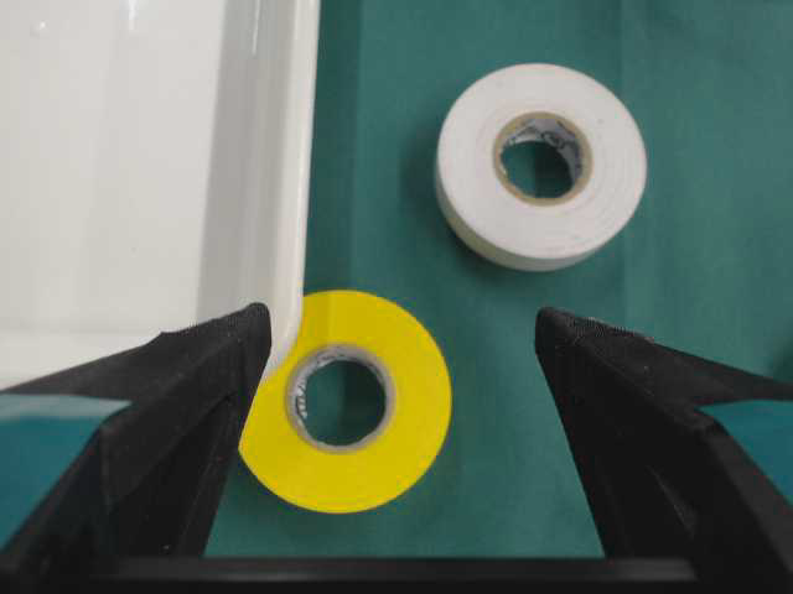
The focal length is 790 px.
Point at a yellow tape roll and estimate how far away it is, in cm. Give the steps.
Location: (348, 324)
Edges: (304, 506), (403, 311)
Span in pixels = sqrt((403 - 304)^2 + (506 - 311)^2) = 219 px
True span ≈ 7.2 cm
Depth = focal length * true span / span in pixels = 790 * 7.2 / 219 = 26.0 cm
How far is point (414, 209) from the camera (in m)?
0.298
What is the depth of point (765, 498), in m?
0.087
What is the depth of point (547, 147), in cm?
30.7
